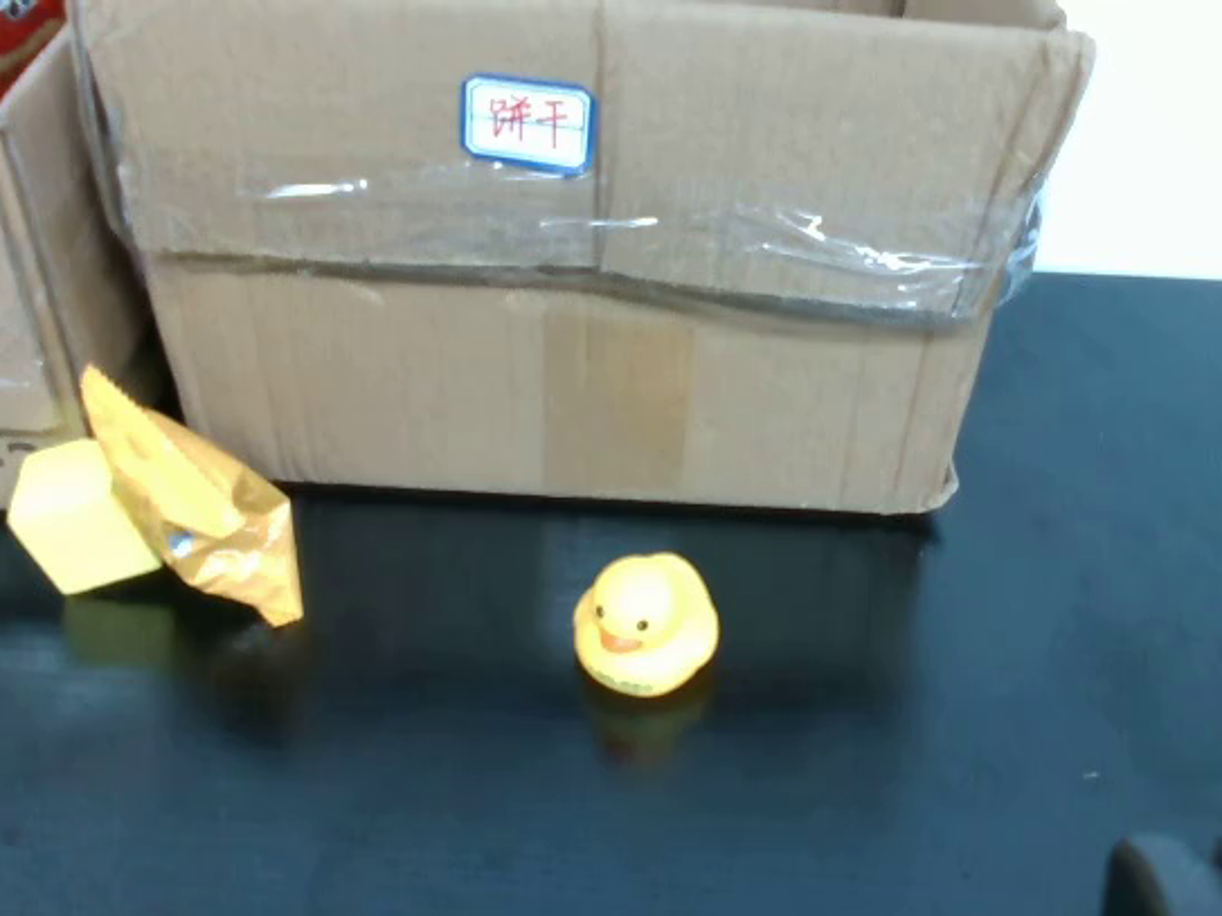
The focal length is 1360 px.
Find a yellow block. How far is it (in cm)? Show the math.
Location: (70, 523)
Endpoints: (36, 452), (105, 584)
Span in the image = √((105 - 36)² + (584 - 452)²) = 149 px
Actual span ≈ 5.2 cm
Depth = focal length · actual span / span in the image = 1360 · 5.2 / 149 = 47.5 cm
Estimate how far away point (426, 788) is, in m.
0.420
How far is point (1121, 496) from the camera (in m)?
0.550
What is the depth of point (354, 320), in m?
0.466
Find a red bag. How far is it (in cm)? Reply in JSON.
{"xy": [5, 32], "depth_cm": 49.8}
